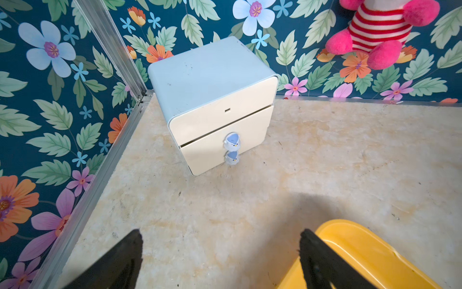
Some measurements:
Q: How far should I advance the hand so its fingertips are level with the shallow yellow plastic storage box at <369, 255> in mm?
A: 74
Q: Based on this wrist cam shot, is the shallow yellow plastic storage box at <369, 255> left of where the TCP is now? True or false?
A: false
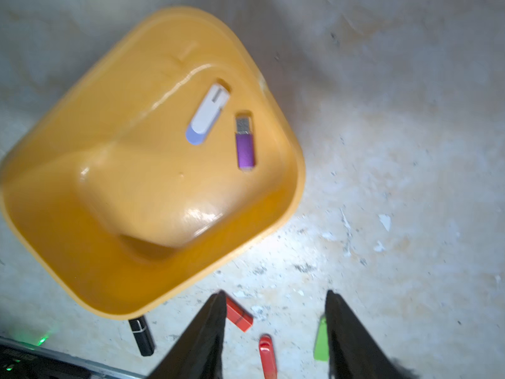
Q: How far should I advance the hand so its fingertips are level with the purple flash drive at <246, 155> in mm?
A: 142
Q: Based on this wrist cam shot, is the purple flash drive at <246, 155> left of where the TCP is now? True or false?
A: true
